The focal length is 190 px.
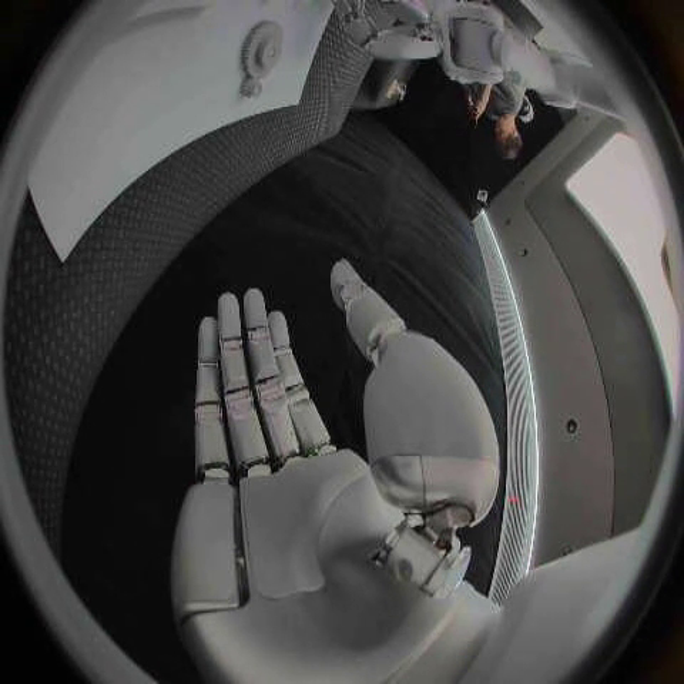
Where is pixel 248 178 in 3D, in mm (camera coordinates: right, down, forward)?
(-151, -223, 263)

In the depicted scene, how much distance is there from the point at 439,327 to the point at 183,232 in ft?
3.583

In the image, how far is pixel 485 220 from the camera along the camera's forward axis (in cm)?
209.6

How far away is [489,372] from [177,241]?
168.2cm

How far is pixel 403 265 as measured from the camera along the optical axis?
94.9 centimetres

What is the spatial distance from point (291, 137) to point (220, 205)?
0.663 feet

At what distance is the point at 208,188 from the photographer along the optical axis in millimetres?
188

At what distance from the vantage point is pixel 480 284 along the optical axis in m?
1.566

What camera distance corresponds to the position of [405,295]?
87.9 cm

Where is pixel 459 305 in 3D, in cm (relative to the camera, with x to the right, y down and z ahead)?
(86.2, -19.4, 116.3)

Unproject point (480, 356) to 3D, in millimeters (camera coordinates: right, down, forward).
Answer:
(1034, 96, 1131)

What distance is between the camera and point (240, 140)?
0.612ft

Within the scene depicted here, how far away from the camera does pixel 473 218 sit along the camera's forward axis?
2299 mm

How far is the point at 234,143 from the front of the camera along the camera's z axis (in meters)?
0.180

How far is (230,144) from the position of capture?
175mm
